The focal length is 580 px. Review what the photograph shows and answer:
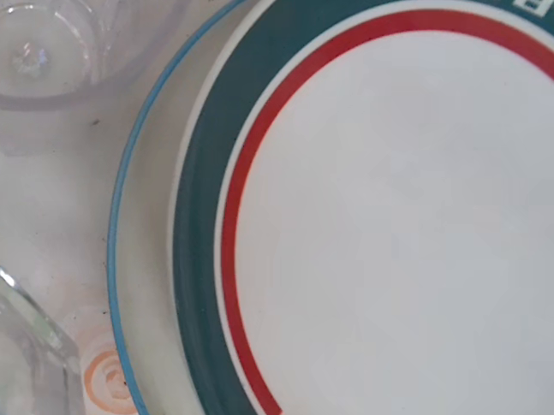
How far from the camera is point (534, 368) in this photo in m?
0.24

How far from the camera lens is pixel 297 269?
0.21 m

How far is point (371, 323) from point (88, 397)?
0.10 m

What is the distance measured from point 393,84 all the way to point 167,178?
9.0cm

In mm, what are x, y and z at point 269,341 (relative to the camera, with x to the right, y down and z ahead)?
(-4, 41, 193)

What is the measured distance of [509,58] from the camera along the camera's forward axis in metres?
0.24

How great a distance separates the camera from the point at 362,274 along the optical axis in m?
0.22

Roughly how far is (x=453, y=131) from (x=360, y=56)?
46 mm

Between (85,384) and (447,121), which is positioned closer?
(85,384)

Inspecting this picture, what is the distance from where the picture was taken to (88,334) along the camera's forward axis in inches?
8.05

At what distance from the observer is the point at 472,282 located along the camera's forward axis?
24.3cm

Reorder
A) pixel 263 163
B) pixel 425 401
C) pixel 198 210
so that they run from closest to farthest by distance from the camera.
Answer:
pixel 198 210, pixel 263 163, pixel 425 401

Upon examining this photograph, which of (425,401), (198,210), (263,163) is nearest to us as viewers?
(198,210)

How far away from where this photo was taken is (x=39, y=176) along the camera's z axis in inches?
8.07

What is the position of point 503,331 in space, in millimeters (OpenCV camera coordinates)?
(76, 43, 241)

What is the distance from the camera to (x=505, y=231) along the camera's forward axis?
249 mm

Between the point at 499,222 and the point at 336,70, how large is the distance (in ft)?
0.28

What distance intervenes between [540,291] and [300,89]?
0.11 meters

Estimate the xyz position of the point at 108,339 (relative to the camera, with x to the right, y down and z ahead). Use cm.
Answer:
(-6.3, 4.6, 20.7)

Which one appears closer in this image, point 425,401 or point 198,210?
point 198,210

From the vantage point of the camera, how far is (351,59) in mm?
217

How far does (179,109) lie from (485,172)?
0.389 feet

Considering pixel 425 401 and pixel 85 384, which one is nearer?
pixel 85 384
